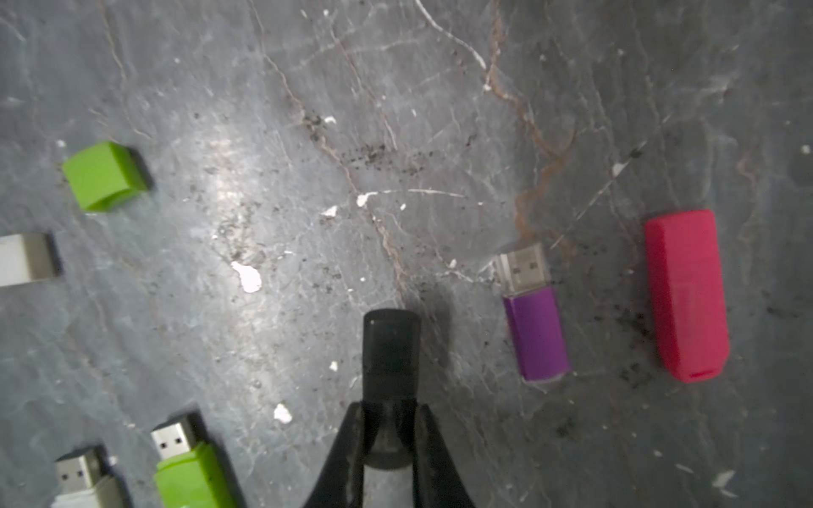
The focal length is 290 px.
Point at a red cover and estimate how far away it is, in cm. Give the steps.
Pixel: (687, 295)
Endpoints: (678, 213), (697, 381)
Span in the image = sqrt((697 - 678)^2 + (381 - 213)^2) = 169 px
Actual span: about 6.0 cm
Depth = focal length * actual span / span in the image = 290 * 6.0 / 169 = 10.3 cm
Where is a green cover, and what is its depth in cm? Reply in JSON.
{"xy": [190, 480], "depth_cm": 10.8}
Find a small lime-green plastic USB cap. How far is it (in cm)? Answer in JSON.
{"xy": [103, 175], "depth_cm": 9.6}
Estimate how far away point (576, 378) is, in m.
0.114
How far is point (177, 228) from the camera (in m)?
0.106
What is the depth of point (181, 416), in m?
0.113
